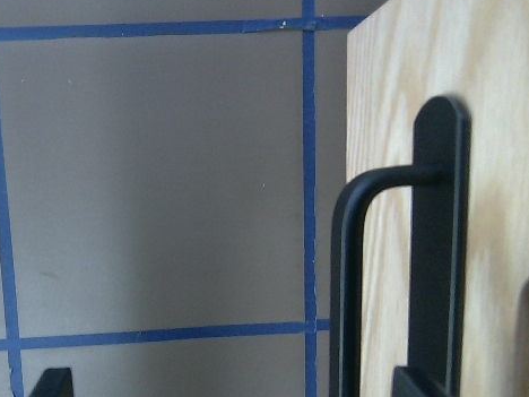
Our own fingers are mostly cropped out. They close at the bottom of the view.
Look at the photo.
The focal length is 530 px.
### Q: how far are the fingertips from the handle (cm)?
10.3 cm

